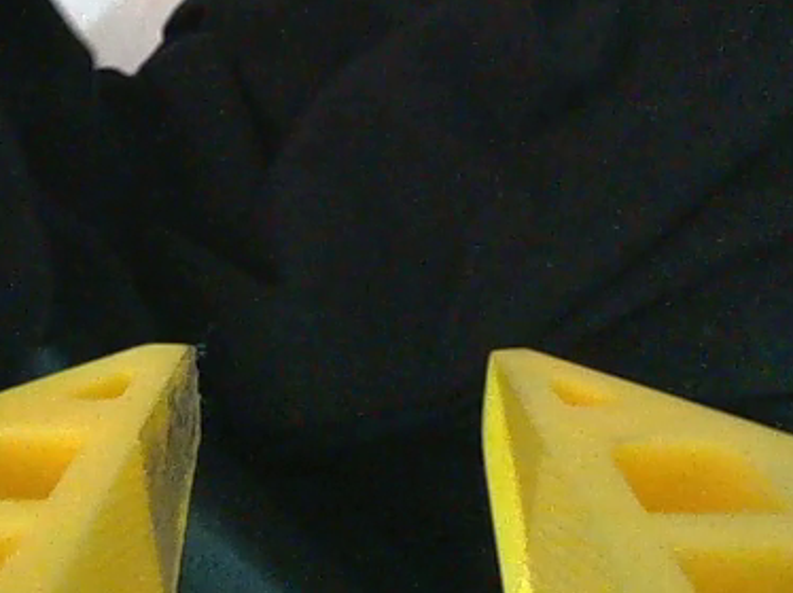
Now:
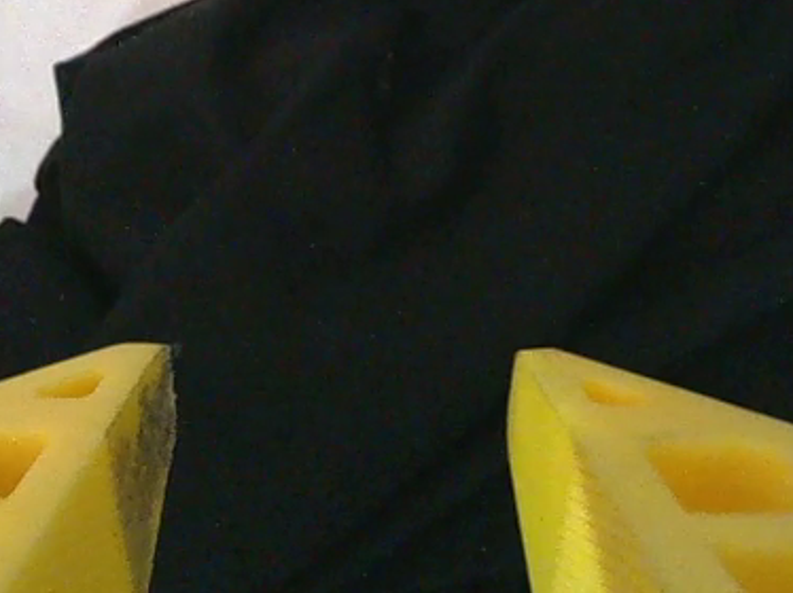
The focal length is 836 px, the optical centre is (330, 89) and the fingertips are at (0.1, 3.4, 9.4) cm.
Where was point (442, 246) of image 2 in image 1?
[577, 127]
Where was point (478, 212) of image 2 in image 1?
[611, 104]
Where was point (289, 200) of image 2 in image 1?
[450, 63]
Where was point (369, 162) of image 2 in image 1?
[526, 43]
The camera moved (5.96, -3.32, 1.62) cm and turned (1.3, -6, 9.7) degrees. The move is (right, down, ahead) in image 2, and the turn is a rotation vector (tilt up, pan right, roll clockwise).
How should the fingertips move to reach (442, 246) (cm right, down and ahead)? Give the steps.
In image 1: (577, 127)
Lens distortion: small
Corrected for the turn = (577, 127) rotated by (-1.3, 6, -9.7) degrees = (680, 96)
Shift in x = 680 − 442 = 238 px
Pixels from centre = 680 − 330 = 350 px
Depth = (focal length × move right − pixels from centre × move ahead) / shift = (836 × 5.96 − 350 × 1.62) / 238 = (4982.56 − 567) / 238 = 4415.56 / 238 = 18.6 cm
Right of the camera = (x − centre x) × depth / focal length = (442 − 330) × 18.6 / 836 = 2.5 cm
Down from the camera = (y − centre y) × depth / focal length = (246 − 89) × 18.6 / 836 = 3.5 cm
From the fingertips = (right, down, depth) − fingertips = (2.5, 3.5, 18.6) − (0.1, 3.4, 9.4) = (2.4, 0.1, 9.2) cm
Would closing now pinch that exact spot? no
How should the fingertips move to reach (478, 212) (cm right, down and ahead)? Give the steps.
In image 1: (611, 104)
Lens distortion: small
Corrected for the turn = (611, 104) rotated by (-1.3, 6, -9.7) degrees = (712, 67)
Shift in x = 712 − 478 = 234 px
Pixels from centre = 712 − 330 = 382 px
Depth = (focal length × move right − pixels from centre × move ahead) / shift = (836 × 5.96 − 382 × 1.62) / 234 = (4982.56 − 618.84) / 234 = 4363.72 / 234 = 18.6 cm
Right of the camera = (x − centre x) × depth / focal length = (478 − 330) × 18.6 / 836 = 3.3 cm
Down from the camera = (y − centre y) × depth / focal length = (212 − 89) × 18.6 / 836 = 2.7 cm
From the fingertips = (right, down, depth) − fingertips = (3.3, 2.7, 18.6) − (0.1, 3.4, 9.4) = (3.2, -0.7, 9.2) cm
Would closing now pinch that exact spot? no
